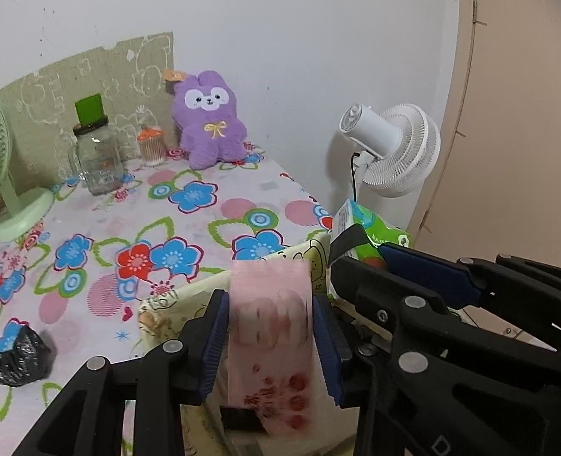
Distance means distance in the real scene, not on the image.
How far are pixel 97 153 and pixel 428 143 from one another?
0.724m

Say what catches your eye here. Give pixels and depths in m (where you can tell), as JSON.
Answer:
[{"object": "yellow fabric bin", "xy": [308, 250], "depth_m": 0.198}, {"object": "black bag", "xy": [21, 359]}, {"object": "table", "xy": [197, 206], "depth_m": 0.395}, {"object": "pink wipes pack", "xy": [272, 316], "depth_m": 0.113}]

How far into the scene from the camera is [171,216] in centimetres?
37.3

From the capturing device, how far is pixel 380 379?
5.7 centimetres

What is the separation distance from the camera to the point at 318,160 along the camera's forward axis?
816 mm

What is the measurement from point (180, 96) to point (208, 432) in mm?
543

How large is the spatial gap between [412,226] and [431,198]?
0.700 feet

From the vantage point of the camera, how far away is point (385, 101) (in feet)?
2.559

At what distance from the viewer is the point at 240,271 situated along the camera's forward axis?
12.9cm

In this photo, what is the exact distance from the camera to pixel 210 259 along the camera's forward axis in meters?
0.312

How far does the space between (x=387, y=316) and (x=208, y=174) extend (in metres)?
0.446

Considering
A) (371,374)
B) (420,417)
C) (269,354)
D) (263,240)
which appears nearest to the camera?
(420,417)

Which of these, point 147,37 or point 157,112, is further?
point 157,112

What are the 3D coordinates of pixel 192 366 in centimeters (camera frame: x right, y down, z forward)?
(-2.7, 4.3, 7.0)

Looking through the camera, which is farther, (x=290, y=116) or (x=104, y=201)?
(x=290, y=116)

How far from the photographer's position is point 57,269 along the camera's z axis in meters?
0.271

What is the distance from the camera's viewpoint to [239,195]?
421mm

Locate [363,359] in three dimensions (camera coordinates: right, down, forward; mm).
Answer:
(25, 39, 68)
